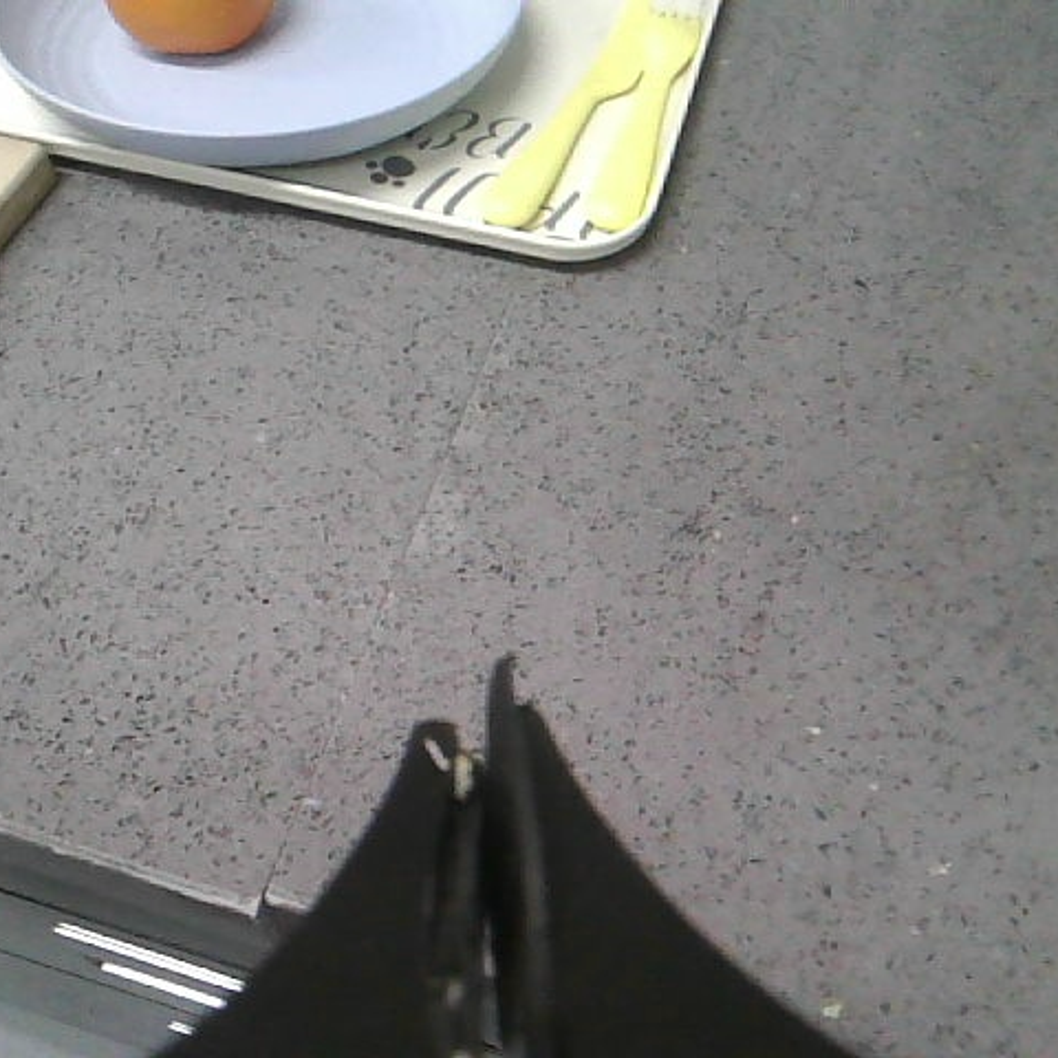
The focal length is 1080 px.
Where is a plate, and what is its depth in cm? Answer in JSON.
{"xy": [338, 76], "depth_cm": 47.5}
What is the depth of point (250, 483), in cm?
35.2
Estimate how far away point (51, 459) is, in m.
0.360
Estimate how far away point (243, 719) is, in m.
0.306
